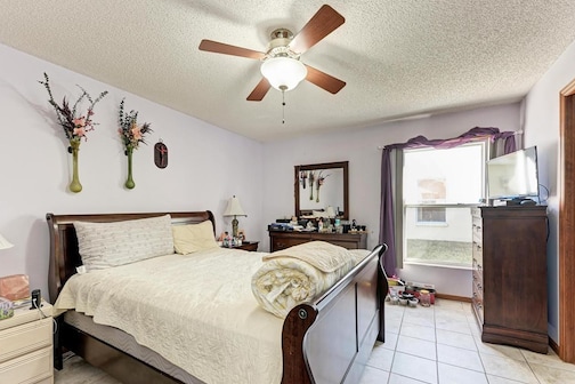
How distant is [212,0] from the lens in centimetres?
170

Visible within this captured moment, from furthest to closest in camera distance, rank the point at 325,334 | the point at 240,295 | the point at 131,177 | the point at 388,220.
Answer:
the point at 388,220 > the point at 131,177 > the point at 240,295 > the point at 325,334

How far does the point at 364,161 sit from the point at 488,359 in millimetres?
2806

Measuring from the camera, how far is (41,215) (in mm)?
2357

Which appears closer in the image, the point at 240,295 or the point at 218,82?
the point at 240,295

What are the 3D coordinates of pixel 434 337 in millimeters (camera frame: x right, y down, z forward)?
(1437, 1431, 2535)

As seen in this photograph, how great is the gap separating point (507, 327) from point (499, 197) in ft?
4.08

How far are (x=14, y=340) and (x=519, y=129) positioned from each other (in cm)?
510

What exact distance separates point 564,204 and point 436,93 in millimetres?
1577

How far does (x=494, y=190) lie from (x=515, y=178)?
0.87 feet

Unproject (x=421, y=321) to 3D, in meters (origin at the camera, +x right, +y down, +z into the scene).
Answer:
(1.50, 1.46, 2.91)

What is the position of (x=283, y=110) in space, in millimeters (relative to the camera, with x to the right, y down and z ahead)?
(-46, -1025, 3511)

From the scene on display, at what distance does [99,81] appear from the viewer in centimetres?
281

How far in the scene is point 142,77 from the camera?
2.68m

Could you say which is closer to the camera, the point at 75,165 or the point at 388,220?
the point at 75,165

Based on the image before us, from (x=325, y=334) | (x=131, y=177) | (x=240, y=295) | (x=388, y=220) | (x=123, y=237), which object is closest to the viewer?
(x=325, y=334)

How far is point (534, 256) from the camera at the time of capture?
229cm

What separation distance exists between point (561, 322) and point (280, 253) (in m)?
2.51

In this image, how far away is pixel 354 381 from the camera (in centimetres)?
167

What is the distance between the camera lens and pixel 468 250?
3569 millimetres

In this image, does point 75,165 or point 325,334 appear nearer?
point 325,334

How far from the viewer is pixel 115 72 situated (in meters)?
2.61

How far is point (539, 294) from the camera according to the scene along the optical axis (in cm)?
226
